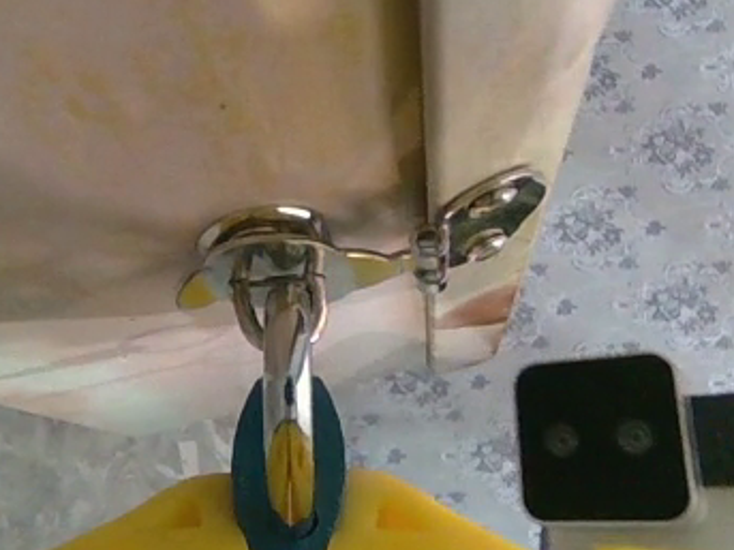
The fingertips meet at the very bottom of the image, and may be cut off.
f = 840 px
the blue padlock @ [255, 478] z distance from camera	0.082 meters
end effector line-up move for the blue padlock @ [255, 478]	left by 0.003 meters, up by 0.013 meters
